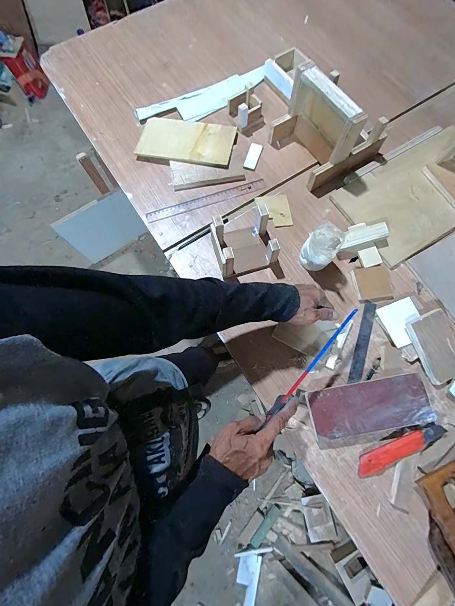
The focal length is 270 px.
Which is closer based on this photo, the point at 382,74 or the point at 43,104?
the point at 382,74

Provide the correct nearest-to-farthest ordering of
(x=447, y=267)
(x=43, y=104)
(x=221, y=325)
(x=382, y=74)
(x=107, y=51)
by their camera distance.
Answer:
(x=221, y=325)
(x=447, y=267)
(x=107, y=51)
(x=382, y=74)
(x=43, y=104)

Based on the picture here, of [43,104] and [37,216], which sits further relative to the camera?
[43,104]

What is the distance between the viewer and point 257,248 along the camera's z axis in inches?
24.00

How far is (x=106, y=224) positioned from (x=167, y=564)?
4.231ft

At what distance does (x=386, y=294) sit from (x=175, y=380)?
1.760ft

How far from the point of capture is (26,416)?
196mm

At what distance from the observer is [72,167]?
5.227 ft

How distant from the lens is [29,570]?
165 millimetres

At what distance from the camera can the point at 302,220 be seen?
63.4 centimetres

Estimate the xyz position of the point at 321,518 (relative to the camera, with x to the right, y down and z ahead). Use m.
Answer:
(0.356, 0.820, 1.019)

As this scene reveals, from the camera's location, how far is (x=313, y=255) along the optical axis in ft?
1.875

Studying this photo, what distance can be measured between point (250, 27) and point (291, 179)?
573mm

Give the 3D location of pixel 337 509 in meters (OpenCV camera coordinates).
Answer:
(0.411, 0.774, 1.005)

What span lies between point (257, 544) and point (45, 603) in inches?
46.71

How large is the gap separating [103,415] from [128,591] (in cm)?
16.7

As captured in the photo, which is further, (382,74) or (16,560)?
(382,74)

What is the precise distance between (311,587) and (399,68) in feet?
5.934

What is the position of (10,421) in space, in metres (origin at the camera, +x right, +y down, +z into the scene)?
(-0.150, 0.082, 0.185)

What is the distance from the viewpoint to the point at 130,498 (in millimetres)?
311

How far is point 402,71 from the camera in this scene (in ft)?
2.779

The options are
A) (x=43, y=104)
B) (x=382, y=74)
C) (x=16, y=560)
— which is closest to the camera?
(x=16, y=560)

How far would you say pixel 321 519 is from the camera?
3.335 ft
